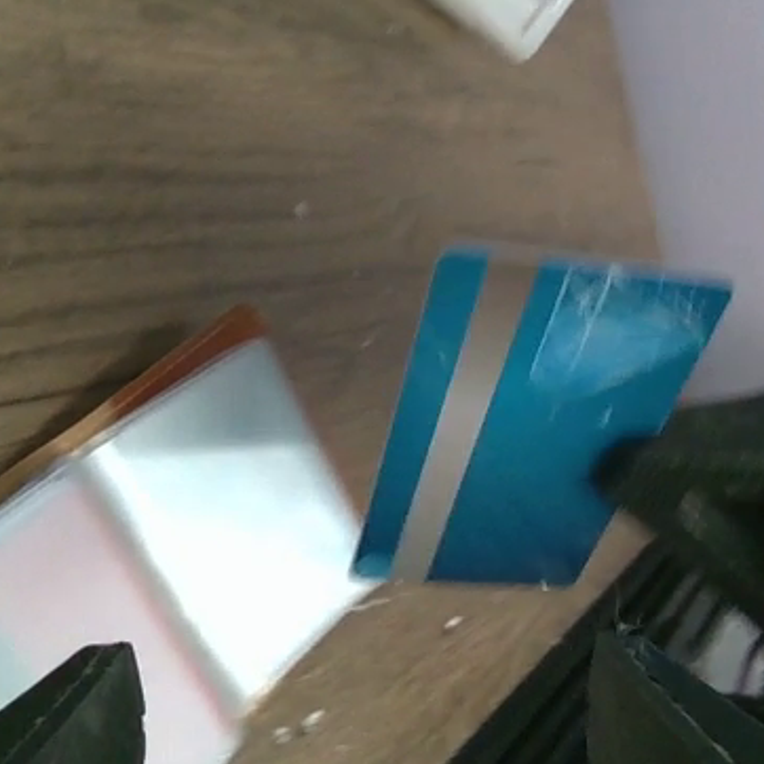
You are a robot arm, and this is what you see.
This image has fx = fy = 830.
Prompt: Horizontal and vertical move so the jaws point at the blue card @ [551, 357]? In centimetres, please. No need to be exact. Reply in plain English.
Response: Along its own axes, the gripper should go toward the blue card @ [551, 357] by 3 centimetres to the right and 1 centimetre up.

